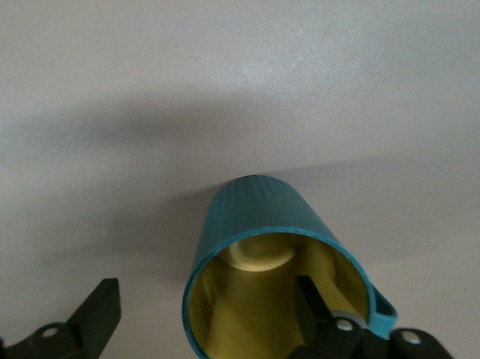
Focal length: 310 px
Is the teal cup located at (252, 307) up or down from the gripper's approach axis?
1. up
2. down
2. down

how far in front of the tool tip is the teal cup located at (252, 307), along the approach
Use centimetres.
1.8cm

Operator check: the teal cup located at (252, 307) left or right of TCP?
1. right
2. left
1. right

